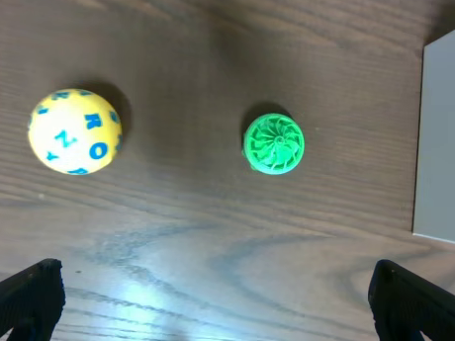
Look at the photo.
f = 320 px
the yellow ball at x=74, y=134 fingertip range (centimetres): 16
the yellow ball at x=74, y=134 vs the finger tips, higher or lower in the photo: higher
